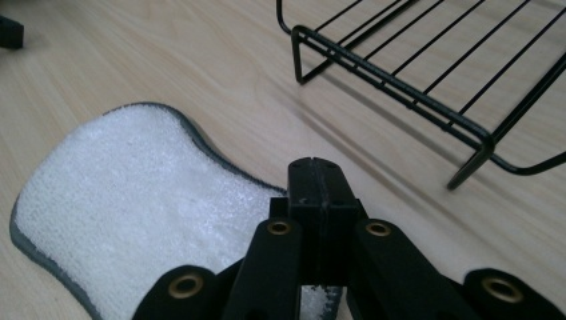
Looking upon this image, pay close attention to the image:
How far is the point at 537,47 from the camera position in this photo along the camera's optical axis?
18.8 cm

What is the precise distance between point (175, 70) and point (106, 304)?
148 millimetres

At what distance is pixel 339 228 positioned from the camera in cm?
7.7

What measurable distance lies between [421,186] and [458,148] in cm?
3.2

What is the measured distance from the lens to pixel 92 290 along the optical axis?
0.131 meters

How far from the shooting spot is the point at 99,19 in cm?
24.2

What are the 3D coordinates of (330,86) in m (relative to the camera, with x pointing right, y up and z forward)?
(0.031, 0.048, 0.184)

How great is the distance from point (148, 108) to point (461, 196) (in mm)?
180

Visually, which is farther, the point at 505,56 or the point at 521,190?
the point at 505,56

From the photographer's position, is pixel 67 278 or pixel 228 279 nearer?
pixel 228 279

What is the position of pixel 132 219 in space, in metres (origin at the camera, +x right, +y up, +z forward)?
(-0.075, -0.030, 0.146)

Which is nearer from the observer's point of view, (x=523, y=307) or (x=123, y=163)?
(x=523, y=307)

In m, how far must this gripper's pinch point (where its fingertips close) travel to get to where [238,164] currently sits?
0.058

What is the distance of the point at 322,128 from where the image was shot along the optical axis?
16.8 centimetres

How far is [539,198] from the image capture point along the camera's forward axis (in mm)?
138

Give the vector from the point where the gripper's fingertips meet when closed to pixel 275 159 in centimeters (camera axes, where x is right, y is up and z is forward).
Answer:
(-1.2, 0.9, 4.7)

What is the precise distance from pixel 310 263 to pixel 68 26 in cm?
28.4

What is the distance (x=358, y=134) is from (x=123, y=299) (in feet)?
0.466

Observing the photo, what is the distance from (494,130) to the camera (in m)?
0.159

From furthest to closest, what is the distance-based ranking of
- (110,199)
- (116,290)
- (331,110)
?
(331,110)
(110,199)
(116,290)

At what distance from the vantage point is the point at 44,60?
8.67 inches

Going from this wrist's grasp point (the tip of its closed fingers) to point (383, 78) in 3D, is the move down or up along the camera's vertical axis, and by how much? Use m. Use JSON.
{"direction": "up", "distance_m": 0.044}

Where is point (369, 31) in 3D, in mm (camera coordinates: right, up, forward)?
(62, 93, 206)

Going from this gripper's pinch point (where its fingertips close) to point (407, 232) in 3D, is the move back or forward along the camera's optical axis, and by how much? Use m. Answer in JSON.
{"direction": "forward", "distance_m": 0.022}

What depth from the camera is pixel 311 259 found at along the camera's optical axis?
0.079 metres

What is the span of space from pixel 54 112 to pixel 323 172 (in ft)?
0.638

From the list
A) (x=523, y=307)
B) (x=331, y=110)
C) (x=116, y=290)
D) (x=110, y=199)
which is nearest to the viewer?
(x=523, y=307)
